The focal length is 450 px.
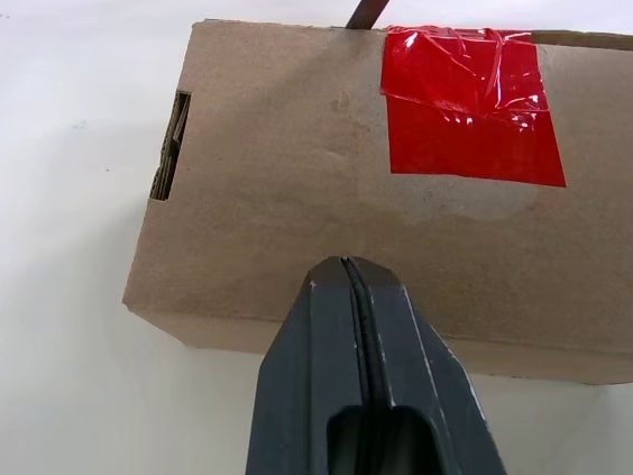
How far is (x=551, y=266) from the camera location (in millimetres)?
96

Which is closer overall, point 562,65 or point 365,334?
point 365,334

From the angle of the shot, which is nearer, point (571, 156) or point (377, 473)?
point (377, 473)

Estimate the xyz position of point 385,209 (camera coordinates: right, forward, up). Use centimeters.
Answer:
(1.6, 10.3, 0.6)

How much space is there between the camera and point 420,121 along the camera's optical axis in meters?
0.114

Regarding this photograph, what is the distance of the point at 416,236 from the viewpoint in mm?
100

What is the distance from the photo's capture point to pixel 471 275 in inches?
3.74

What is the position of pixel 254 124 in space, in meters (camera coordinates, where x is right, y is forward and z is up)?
(-0.016, 0.114, 0.029)

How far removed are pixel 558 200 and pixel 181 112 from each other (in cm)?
9.6

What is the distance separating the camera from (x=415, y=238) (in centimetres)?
10.0

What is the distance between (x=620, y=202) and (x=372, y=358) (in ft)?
0.263

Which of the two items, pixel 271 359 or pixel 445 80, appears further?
pixel 445 80

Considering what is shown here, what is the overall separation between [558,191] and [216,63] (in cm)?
9.4

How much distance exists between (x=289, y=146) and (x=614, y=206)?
78 millimetres

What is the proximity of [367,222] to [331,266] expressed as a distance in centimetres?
1.9

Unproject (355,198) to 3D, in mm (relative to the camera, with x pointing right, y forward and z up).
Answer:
(9, 104, 9)

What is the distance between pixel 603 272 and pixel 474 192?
0.032 meters

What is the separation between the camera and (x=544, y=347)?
0.089 m

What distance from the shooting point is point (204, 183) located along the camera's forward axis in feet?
0.350

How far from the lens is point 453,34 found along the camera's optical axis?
124mm

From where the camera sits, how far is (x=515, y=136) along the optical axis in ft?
0.366
